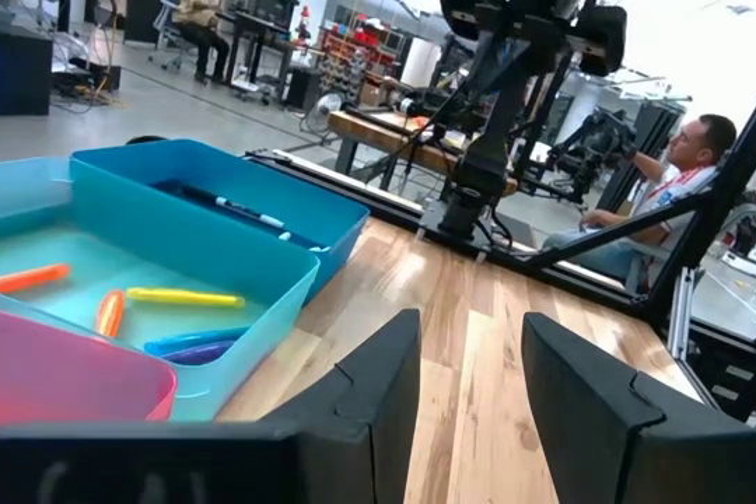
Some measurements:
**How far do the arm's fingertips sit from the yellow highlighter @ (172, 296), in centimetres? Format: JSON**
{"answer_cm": 34.5}

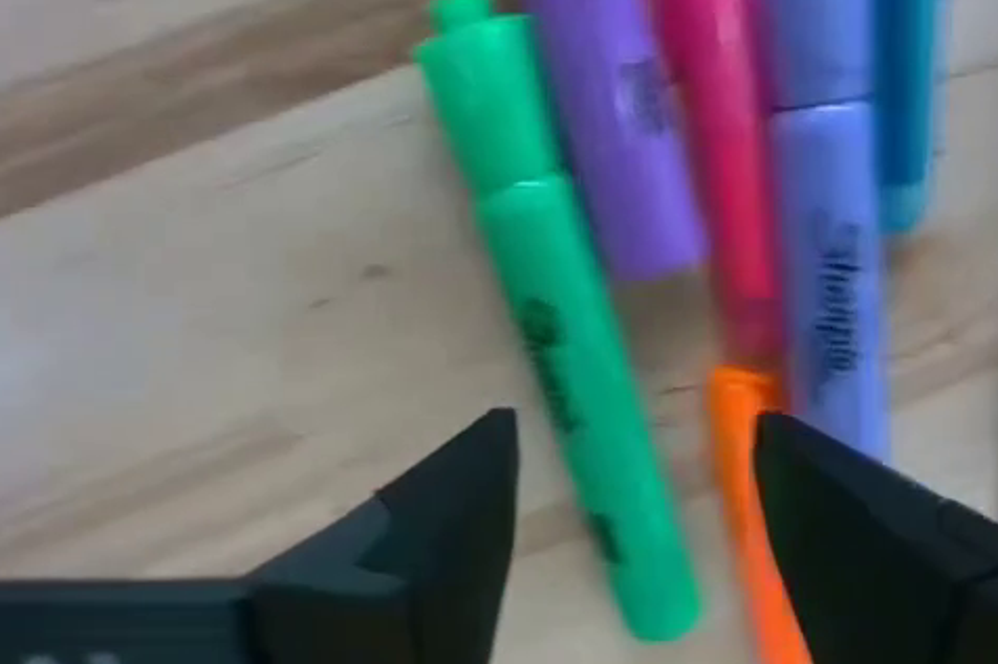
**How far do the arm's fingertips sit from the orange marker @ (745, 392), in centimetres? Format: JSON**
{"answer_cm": 3.3}

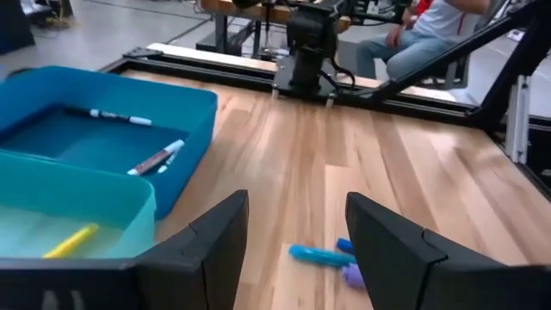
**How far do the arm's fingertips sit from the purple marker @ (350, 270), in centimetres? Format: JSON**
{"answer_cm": 17.4}

